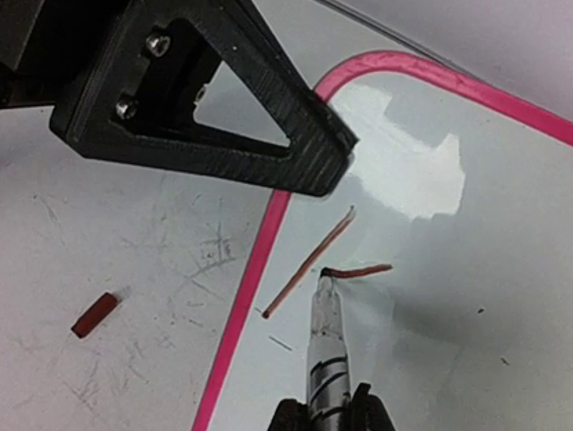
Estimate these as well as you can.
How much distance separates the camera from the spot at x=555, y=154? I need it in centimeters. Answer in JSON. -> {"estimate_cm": 11.2}
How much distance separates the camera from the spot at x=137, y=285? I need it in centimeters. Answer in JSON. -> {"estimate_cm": 36.5}
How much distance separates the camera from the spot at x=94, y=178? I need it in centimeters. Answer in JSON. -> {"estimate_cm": 43.4}
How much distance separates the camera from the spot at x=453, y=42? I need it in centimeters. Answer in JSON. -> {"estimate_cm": 57.8}
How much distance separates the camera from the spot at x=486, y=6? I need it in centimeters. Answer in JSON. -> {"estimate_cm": 50.9}
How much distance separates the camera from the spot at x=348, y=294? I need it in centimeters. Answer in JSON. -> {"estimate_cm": 14.4}
